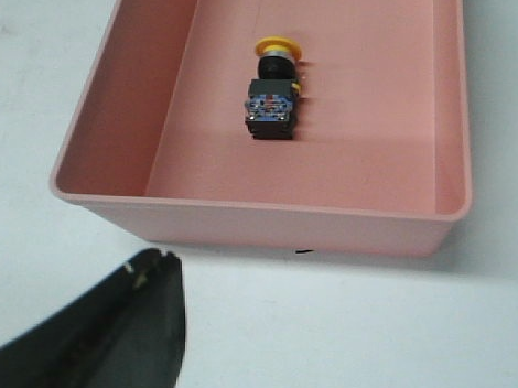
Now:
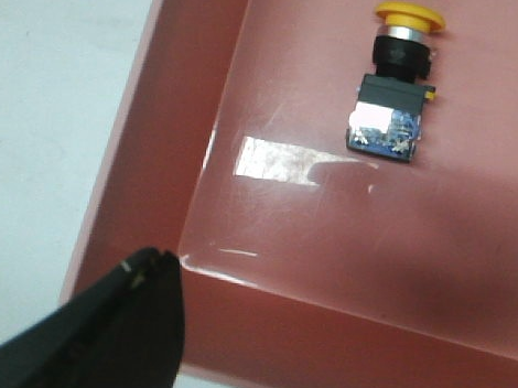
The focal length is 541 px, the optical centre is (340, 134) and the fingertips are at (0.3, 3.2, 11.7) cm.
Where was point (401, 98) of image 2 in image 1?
[277, 88]
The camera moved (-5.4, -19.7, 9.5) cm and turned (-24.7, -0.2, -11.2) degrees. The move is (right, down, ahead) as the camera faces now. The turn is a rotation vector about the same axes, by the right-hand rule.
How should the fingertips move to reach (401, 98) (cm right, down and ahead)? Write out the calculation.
Match in image 1: (277, 88)
Lens distortion: small
With the camera's turn undone = (277, 88) rotated by (24.7, 0.2, 11.2) degrees = (307, -185)
Parallax in y = -185 − 98 = -283 px
Pixels from centre = -185 − 134 = -319 px
Depth = (focal length × move down − pixels from centre × move ahead) / parallax = (541 × (-19.7) − (-319) × 9.5) / (-283) = (-10657.7 − (-3030.5)) / (-283) = -7627.2 / (-283) = 27.0 cm
Right of the camera = (x − centre x) × depth / focal length = (401 − 340) × 27.0 / 541 = 3.0 cm
Down from the camera = (y − centre y) × depth / focal length = (98 − 134) × 27.0 / 541 = -1.8 cm
Offset = (right, down, depth) − fingertips = (3.0, -1.8, 27.0) − (0.3, 3.2, 11.7) = (2.7, -5.0, 15.3) cm
Between the fingers? no
